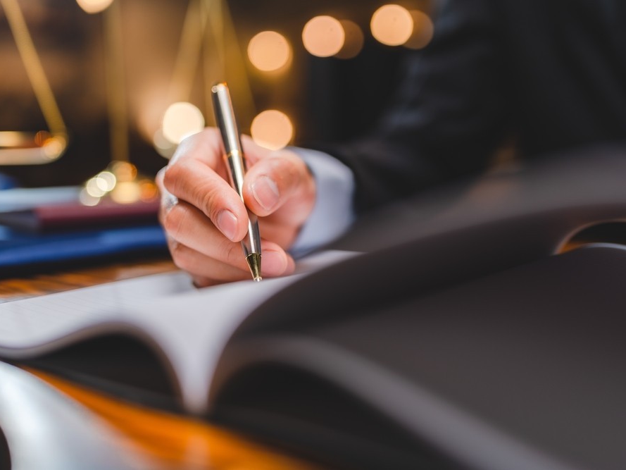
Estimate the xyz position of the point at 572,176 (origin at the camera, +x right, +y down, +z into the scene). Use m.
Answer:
(0.11, -0.03, 0.23)

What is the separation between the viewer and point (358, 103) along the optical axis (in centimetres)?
249

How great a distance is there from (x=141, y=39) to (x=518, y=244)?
7.21ft

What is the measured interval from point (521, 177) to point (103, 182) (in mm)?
1178

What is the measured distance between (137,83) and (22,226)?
186 centimetres

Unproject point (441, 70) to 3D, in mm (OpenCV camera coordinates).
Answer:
(189, -241, 760)

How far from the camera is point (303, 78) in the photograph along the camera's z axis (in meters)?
2.49

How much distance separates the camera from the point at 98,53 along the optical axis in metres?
1.92

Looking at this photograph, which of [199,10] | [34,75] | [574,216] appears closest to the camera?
[574,216]

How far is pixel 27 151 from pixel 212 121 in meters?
0.99

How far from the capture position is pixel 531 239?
0.23 metres

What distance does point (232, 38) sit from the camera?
2440 mm

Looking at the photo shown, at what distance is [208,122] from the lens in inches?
93.9

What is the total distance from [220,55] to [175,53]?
0.20 meters

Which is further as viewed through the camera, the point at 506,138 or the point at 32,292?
the point at 506,138

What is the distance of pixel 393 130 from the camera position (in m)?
0.69

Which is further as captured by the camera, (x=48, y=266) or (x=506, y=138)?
(x=506, y=138)

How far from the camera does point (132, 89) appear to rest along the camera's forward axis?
214cm

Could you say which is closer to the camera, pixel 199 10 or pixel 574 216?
pixel 574 216

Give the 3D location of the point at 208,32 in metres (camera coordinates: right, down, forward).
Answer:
(-0.46, -0.91, 2.34)

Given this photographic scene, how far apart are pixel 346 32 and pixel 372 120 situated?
434 mm

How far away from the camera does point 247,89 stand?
2481 millimetres

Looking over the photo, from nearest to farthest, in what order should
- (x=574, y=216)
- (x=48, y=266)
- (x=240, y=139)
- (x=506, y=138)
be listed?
(x=574, y=216)
(x=240, y=139)
(x=48, y=266)
(x=506, y=138)
